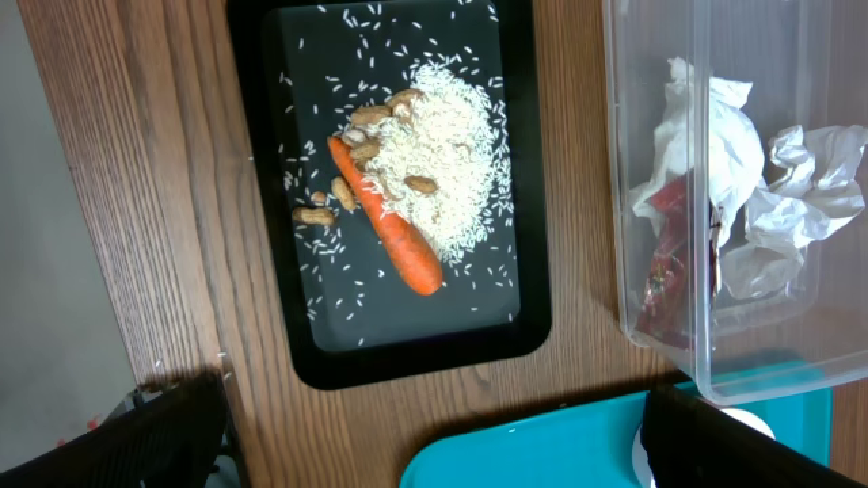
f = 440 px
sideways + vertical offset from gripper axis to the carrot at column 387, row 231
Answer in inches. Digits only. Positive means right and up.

[-1.3, -2.1]

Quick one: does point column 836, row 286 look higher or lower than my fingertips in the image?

higher

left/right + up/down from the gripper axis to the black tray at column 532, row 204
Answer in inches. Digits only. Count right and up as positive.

[+2.9, -1.9]

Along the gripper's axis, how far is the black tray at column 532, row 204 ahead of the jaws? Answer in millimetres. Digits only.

249

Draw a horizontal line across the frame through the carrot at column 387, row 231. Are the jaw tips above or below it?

below

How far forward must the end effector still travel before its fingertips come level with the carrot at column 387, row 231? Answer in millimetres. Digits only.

207

